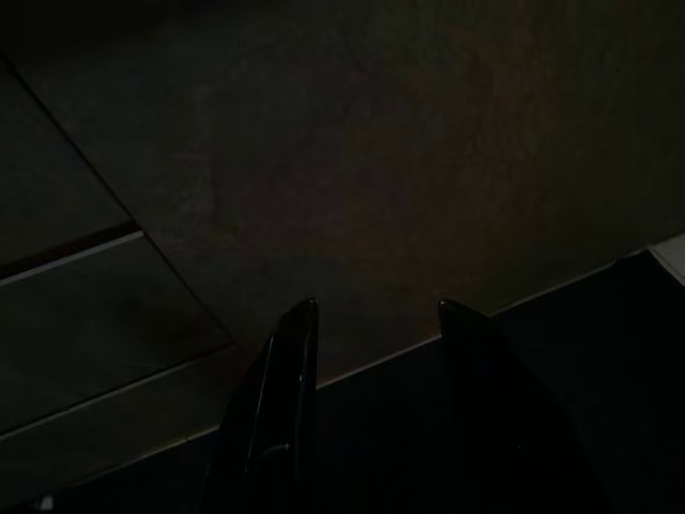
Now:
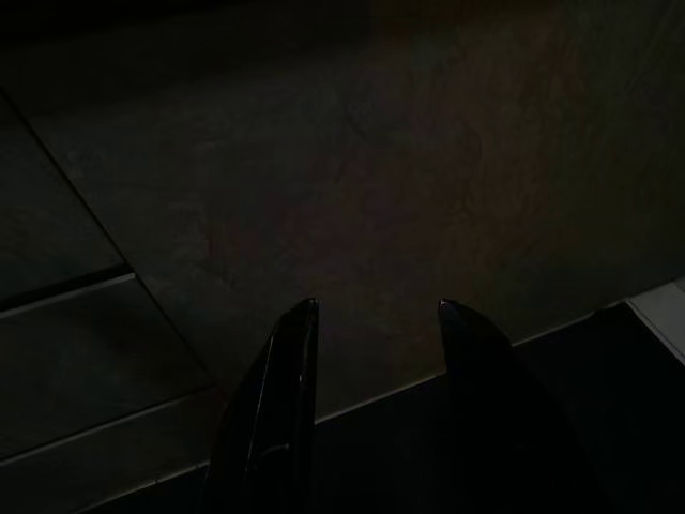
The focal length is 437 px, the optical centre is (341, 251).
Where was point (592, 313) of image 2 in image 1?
[614, 260]
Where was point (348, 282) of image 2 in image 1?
[359, 233]
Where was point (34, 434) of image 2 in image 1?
[66, 394]
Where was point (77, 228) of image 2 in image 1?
[81, 184]
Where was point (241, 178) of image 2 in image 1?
[241, 125]
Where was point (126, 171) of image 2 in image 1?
[123, 122]
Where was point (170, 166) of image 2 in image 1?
[167, 114]
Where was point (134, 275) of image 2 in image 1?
[142, 233]
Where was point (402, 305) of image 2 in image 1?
[417, 257]
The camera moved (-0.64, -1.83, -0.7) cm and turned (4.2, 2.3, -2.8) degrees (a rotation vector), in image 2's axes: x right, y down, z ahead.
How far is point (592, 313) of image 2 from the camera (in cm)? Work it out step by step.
Same point in image 1: (614, 260)
Lens distortion: small
Corrected for the turn = (614, 260) rotated by (-4.2, -2.3, 2.8) degrees = (590, 304)
Parallax in y = 304 − 313 = -9 px, too small to triangulate
Depth by eye ≈ 87.3 cm
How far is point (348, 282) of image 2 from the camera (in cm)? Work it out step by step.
Same point in image 1: (359, 233)
Lens distortion: small
Corrected for the turn = (359, 233) rotated by (-4.2, -2.3, 2.8) degrees = (342, 266)
Parallax in y = 266 − 282 = -16 px
Pixels from centre = 266 − 251 = 15 px
Depth = (focal length × move down − pixels from centre × move ahead) / parallax = (437 × (-1.83) − 15 × (-0.7)) / (-16) = (-799.71 − (-10.5)) / (-16) = -789.21 / (-16) = 49.3 cm
